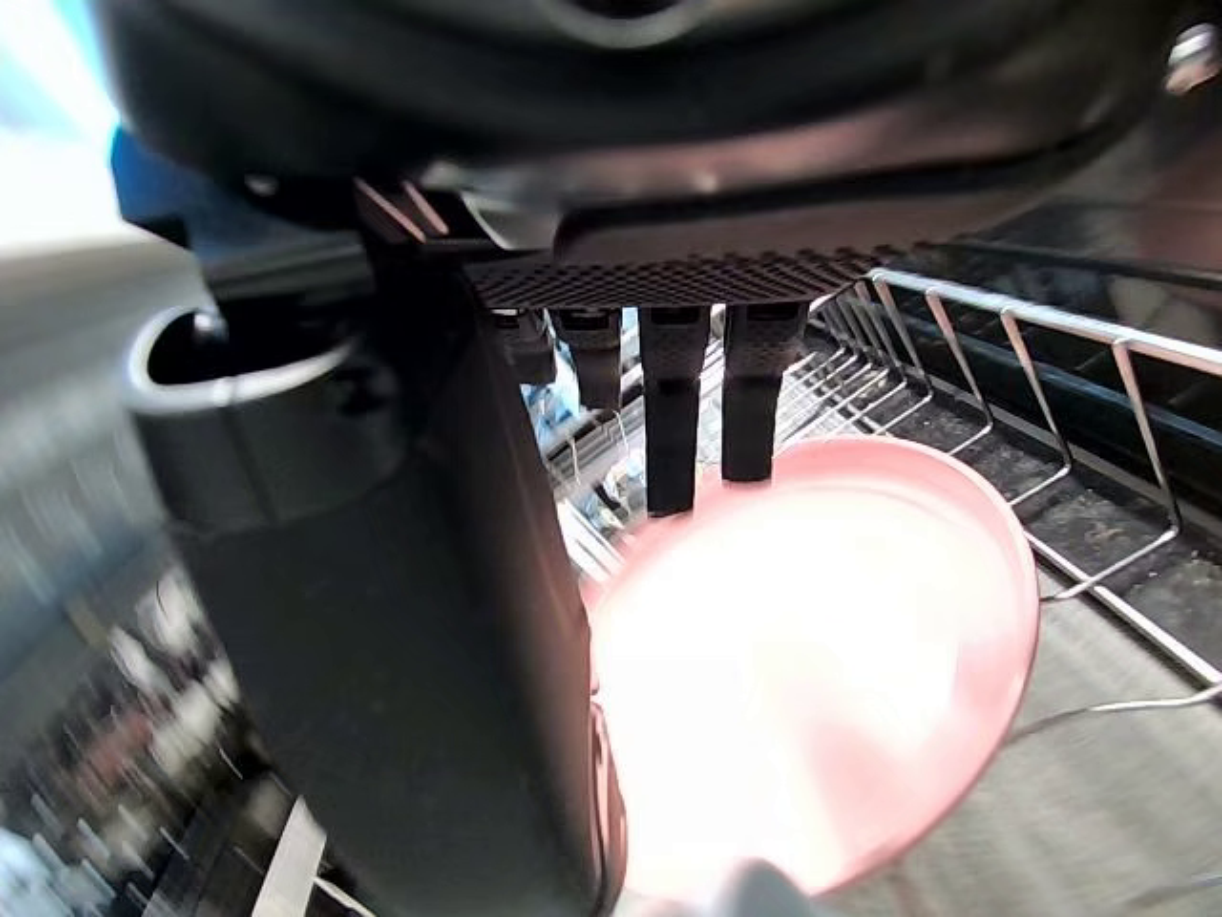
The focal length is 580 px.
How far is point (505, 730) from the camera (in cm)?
6.0
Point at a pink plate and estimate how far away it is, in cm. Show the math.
Location: (816, 639)
Endpoints: (790, 449), (853, 879)
Size in pixels = √((853 - 790)² + (879 - 449)²) = 435 px
Actual size ≈ 16.2 cm
Distance = focal length · actual size / size in pixels = 580 · 16.2 / 435 = 21.6 cm
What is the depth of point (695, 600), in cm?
26.7
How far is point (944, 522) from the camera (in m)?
0.211
